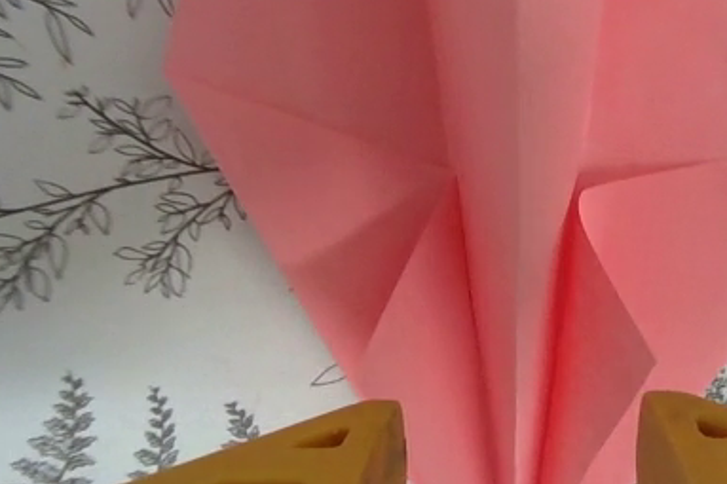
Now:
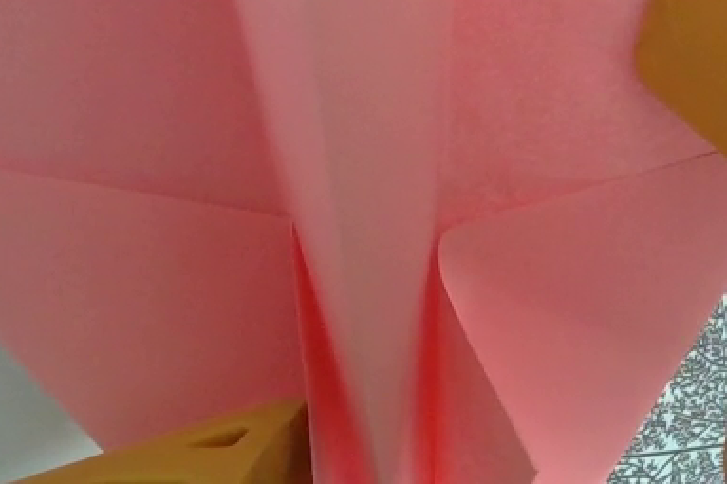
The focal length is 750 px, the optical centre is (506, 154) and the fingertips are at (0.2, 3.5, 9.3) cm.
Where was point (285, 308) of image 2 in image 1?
[441, 242]
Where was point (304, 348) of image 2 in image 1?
[454, 275]
